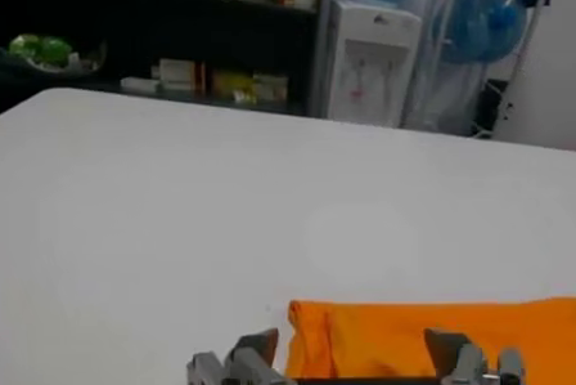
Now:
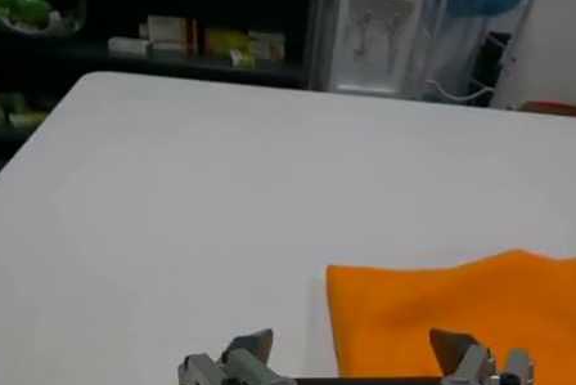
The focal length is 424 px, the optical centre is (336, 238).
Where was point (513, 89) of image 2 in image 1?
[511, 133]
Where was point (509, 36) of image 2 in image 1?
[506, 83]
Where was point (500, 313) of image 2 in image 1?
[369, 309]
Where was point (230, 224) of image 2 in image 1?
[124, 215]
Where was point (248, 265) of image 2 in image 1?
[123, 250]
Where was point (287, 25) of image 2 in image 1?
[291, 69]
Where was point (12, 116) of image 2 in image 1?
hidden
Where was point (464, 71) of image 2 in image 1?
[465, 115]
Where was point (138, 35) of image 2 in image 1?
[150, 76]
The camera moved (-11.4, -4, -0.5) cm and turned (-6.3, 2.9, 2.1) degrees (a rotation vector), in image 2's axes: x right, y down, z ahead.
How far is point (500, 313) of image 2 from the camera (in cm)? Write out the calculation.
Match in image 1: (369, 309)
Lens distortion: small
Without the rotation = (369, 309) rotated by (6.3, -2.9, -2.1) degrees = (349, 261)
Parallax in x = 349 − 500 = -151 px
Pixels from centre = 349 − 336 = 13 px
Depth = (focal length × move right − pixels from centre × move ahead) ÷ parallax = (424 × (-11.4) − 13 × (-0.5)) ÷ (-151) = (-4833.6 − (-6.5)) ÷ (-151) = -4827.1 ÷ (-151) = 32.0 cm
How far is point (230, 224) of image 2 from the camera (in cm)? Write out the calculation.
Match in image 1: (124, 215)
Lens distortion: small
Without the rotation = (124, 215) rotated by (6.3, -2.9, -2.1) degrees = (92, 175)
Parallax in x = 92 − 230 = -138 px
Pixels from centre = 92 − 336 = -244 px
Depth = (focal length × move right − pixels from centre × move ahead) ÷ parallax = (424 × (-11.4) − (-244) × (-0.5)) ÷ (-138) = (-4833.6 − 122) ÷ (-138) = -4955.6 ÷ (-138) = 35.9 cm
